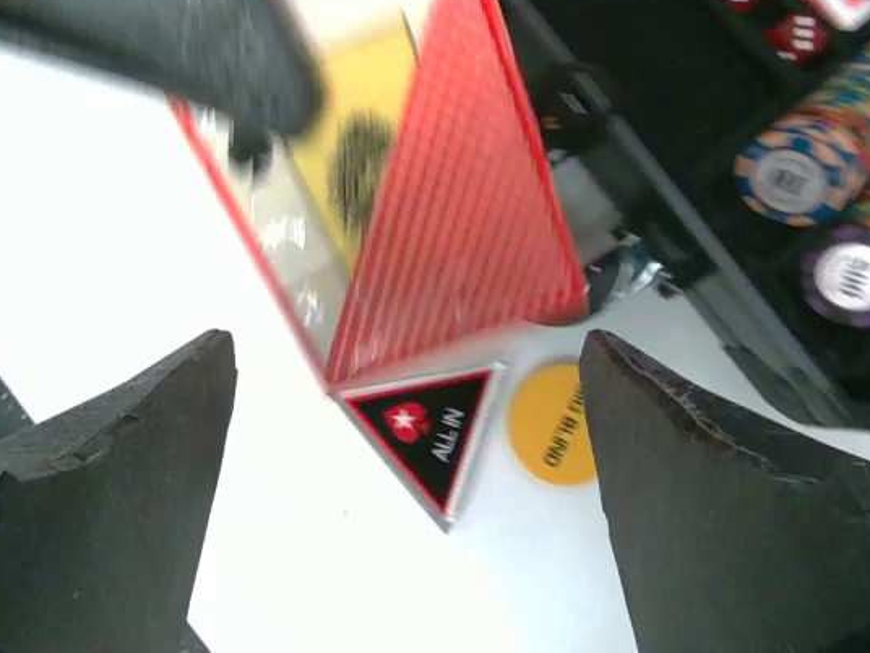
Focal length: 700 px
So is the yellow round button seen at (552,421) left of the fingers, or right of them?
right
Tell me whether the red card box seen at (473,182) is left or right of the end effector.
right
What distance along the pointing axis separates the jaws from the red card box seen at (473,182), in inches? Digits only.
0.9
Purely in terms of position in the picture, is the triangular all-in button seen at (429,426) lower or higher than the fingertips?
lower
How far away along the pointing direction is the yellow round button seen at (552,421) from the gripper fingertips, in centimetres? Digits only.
4.5
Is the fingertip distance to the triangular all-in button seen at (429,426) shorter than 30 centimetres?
yes
